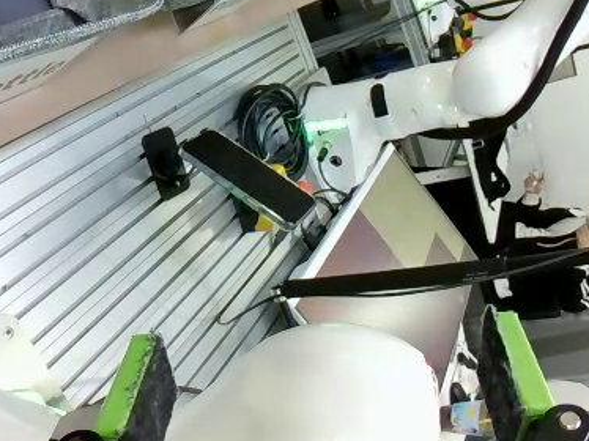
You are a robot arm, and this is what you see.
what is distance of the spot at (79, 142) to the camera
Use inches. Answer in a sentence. Relative to the camera, the spot at (79, 142) sits at a depth of 23.1 in.
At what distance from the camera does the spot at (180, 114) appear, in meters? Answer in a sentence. Measured from the camera, the spot at (180, 114) is 0.742 m away.
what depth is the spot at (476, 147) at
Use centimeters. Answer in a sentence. Measured from the camera, the spot at (476, 147) is 198.5 cm away.
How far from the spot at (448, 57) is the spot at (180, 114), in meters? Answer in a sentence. The distance separating the spot at (180, 114) and the spot at (448, 57) is roughly 1.571 m.
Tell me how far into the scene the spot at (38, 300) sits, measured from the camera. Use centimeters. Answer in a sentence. Along the camera's viewing axis, the spot at (38, 300) is 51.7 cm out.
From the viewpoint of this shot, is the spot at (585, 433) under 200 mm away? yep
